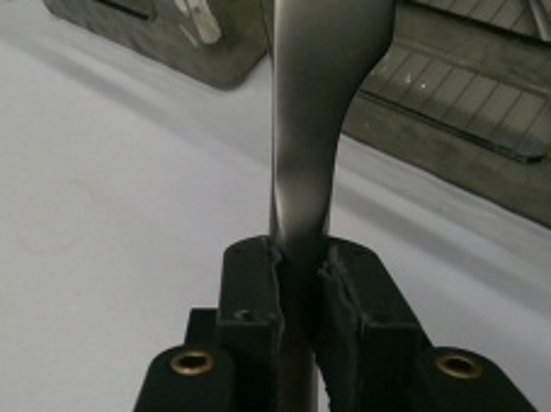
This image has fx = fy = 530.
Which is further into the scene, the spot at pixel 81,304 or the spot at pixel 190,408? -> Of the spot at pixel 81,304 and the spot at pixel 190,408, the camera is farther from the spot at pixel 81,304.
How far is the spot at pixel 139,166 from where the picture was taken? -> The z-distance from the camera to the spot at pixel 139,166 is 24 cm.
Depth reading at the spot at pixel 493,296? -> In camera coordinates, the spot at pixel 493,296 has a depth of 18 cm.
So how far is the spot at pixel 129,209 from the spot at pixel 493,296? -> distance from the spot at pixel 129,209 to the spot at pixel 493,296 is roughly 15 cm
